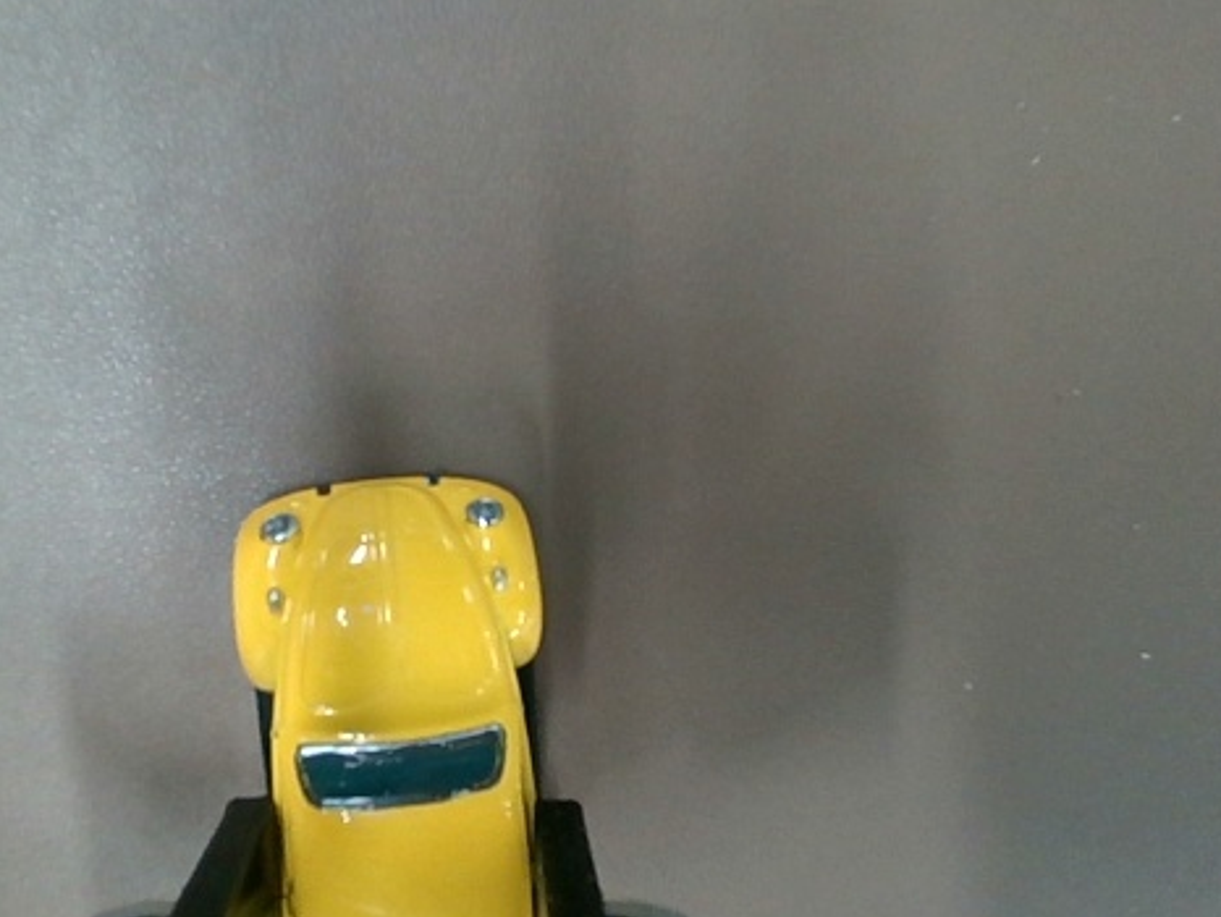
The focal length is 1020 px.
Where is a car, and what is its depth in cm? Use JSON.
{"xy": [394, 776], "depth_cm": 14.2}
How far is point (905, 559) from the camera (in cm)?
18.2
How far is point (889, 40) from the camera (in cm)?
16.8
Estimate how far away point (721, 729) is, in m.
0.18
